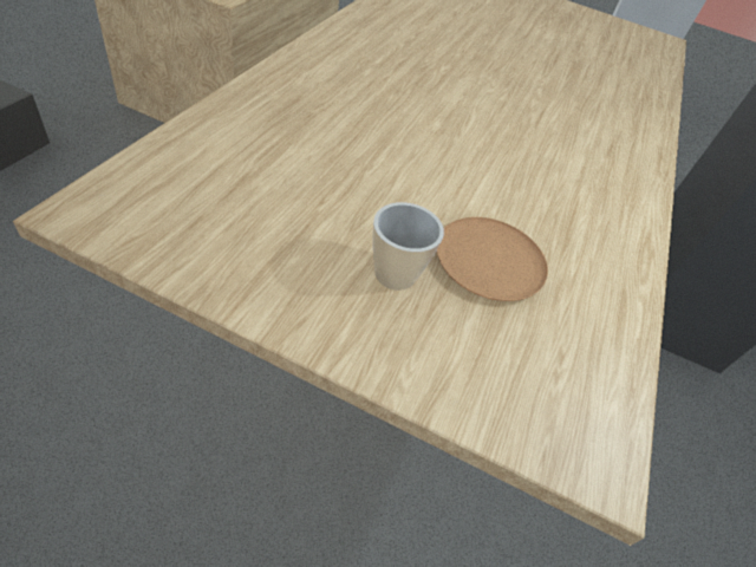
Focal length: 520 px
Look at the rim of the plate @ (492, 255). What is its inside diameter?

0.16 m.

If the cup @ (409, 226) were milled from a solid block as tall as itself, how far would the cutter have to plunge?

0.09 m.

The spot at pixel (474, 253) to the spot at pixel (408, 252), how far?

0.17 m.

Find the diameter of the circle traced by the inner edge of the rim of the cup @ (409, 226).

0.08 m.

